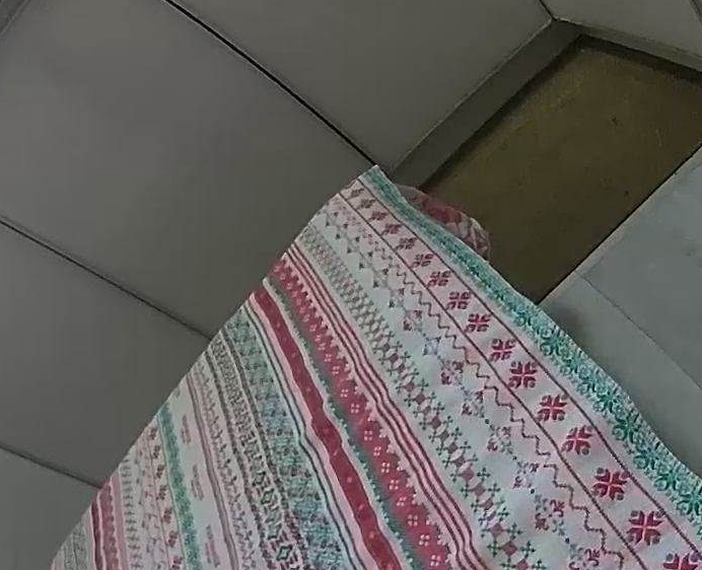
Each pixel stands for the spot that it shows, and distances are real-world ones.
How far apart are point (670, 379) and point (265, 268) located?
672 millimetres

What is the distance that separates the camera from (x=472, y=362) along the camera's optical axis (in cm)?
36.1

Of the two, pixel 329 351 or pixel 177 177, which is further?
pixel 177 177

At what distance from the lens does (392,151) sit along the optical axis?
1025 millimetres

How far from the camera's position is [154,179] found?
91.7 cm

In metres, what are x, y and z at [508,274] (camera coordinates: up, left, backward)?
(0.020, -0.216, -0.852)

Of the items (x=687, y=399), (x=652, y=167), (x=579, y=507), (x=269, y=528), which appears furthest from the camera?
(x=652, y=167)

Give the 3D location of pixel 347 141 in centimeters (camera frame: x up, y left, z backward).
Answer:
(23.4, 0.6, -99.2)

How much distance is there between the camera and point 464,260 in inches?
16.88

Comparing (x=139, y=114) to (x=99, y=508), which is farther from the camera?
(x=139, y=114)

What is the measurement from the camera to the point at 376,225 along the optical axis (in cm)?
50.7

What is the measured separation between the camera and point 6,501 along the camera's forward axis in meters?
0.93

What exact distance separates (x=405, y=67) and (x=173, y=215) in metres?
0.43

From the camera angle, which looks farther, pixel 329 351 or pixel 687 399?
pixel 687 399

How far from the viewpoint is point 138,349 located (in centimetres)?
104.3

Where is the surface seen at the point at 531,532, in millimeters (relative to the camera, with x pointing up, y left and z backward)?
(-113, -85, -267)

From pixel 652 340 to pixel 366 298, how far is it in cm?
36.4

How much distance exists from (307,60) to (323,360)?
1.981ft

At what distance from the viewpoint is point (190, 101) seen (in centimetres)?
88.2

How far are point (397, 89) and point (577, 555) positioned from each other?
2.784ft

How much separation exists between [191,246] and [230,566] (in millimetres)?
656

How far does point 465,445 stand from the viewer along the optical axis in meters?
0.33

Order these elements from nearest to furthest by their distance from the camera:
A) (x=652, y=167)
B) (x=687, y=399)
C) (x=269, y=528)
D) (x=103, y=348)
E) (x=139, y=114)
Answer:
(x=269, y=528)
(x=687, y=399)
(x=652, y=167)
(x=139, y=114)
(x=103, y=348)
